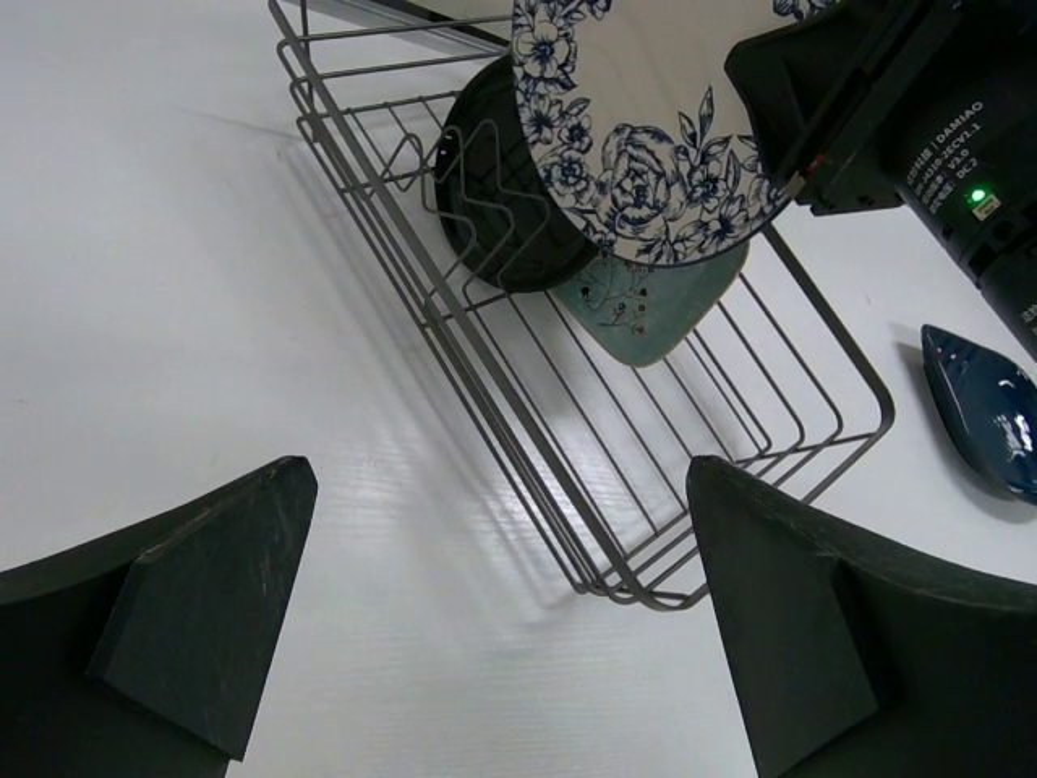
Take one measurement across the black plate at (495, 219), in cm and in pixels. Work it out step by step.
Actual size ≈ 14.0 cm
Edges: (457, 99), (545, 288)
Size in pixels = √((545 - 457)² + (288 - 99)²) = 208 px
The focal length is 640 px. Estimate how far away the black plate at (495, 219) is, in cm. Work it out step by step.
Depth = focal length × actual size / size in pixels = 640 × 14.0 / 208 = 43.1 cm
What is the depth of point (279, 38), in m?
0.469
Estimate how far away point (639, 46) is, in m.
0.322
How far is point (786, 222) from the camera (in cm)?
63.5
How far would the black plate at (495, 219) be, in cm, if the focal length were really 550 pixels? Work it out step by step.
Depth = focal length × actual size / size in pixels = 550 × 14.0 / 208 = 37.0 cm
